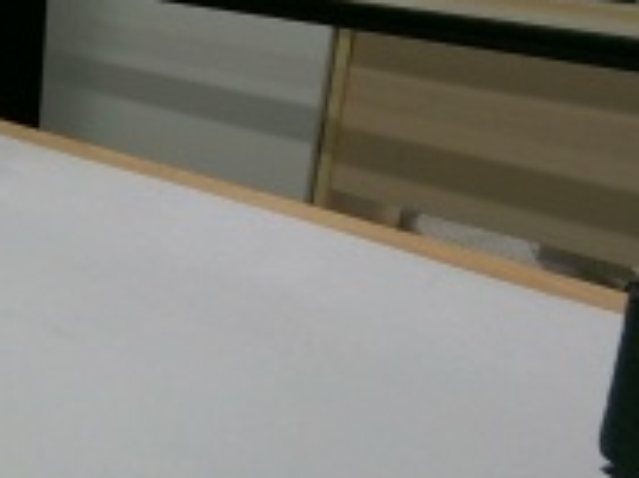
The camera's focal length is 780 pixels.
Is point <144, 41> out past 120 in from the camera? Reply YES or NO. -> NO
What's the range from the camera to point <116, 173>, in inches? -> 22 in
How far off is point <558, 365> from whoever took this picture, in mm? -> 373 mm
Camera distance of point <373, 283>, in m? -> 0.43 m
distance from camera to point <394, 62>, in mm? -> 1556 mm
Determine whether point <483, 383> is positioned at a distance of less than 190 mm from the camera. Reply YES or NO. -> NO
